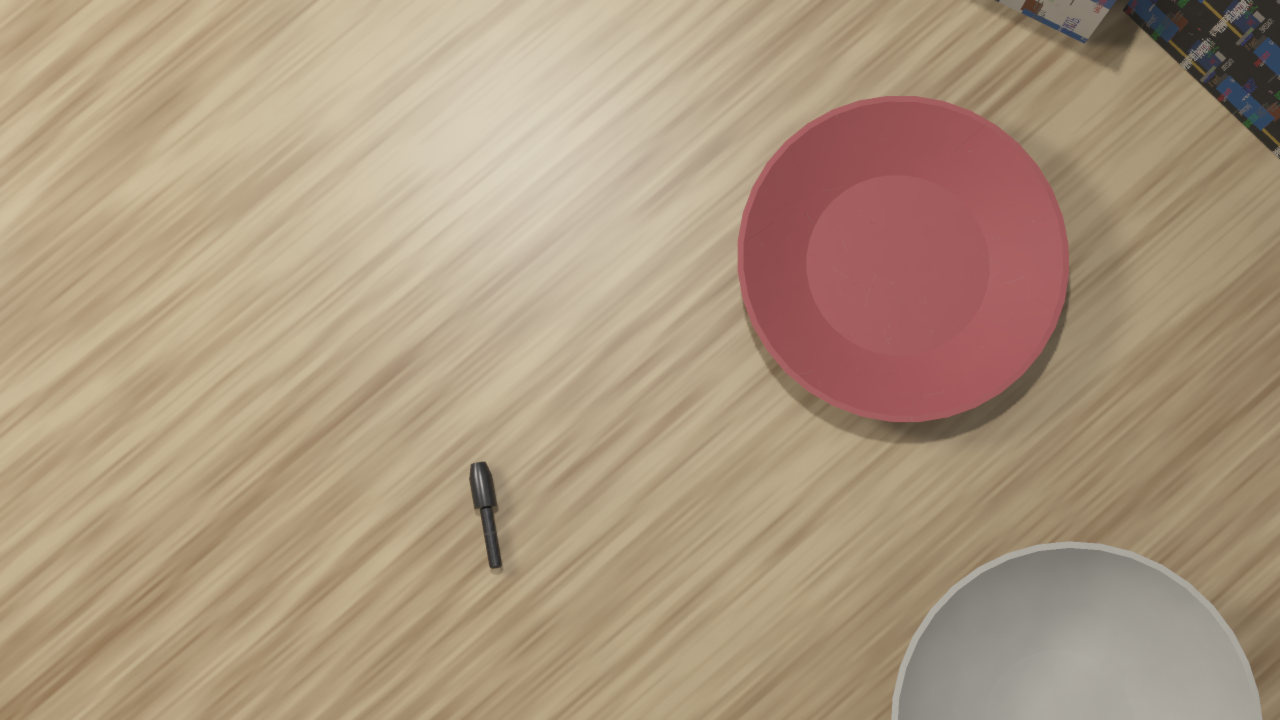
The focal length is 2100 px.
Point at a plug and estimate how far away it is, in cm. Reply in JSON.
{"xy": [485, 506], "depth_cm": 101.7}
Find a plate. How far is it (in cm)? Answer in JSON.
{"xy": [903, 258], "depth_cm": 104.0}
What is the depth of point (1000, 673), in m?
1.012
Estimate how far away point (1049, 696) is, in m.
1.010
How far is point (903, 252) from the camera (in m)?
1.041
